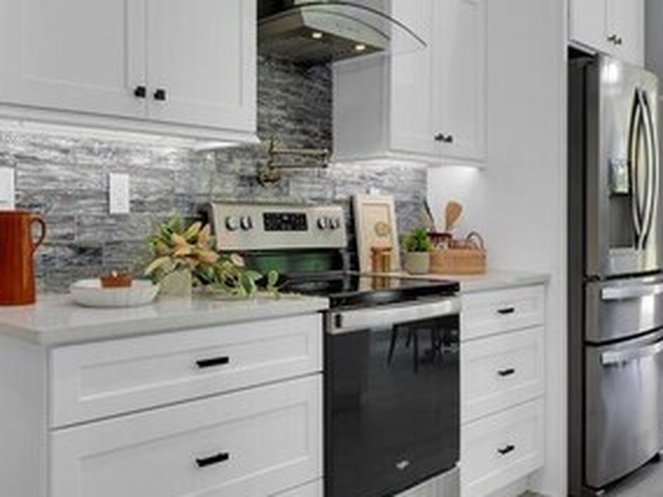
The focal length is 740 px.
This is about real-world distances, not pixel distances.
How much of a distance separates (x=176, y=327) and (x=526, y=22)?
2.35 metres

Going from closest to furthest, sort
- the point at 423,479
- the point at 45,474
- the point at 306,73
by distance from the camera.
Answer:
the point at 45,474
the point at 423,479
the point at 306,73

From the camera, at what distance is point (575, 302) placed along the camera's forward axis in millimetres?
3297

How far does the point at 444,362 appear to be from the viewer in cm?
259

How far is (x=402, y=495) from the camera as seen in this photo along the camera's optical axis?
2431mm

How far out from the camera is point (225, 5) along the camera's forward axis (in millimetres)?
2233

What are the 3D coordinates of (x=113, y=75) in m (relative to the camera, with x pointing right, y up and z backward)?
(-0.59, 0.47, -1.93)

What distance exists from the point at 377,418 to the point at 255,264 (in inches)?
29.0

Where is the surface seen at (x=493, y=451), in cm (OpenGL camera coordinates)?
(60, -78, -300)

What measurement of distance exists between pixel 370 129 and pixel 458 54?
62 cm

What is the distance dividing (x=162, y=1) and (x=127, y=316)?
94 cm

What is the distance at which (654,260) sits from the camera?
369 centimetres

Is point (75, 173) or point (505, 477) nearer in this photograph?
point (75, 173)

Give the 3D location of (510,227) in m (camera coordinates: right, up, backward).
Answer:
(0.77, 0.10, -3.45)

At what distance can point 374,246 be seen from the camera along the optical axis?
3.21 metres

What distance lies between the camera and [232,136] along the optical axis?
228 cm

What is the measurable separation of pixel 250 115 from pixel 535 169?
1529mm

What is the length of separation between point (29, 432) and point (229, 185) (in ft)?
4.40

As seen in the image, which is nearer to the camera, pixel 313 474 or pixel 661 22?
pixel 313 474

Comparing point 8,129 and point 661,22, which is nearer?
point 8,129

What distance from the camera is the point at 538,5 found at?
332 centimetres

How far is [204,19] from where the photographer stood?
85.4 inches

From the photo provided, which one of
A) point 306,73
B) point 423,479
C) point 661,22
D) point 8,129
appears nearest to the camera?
point 8,129
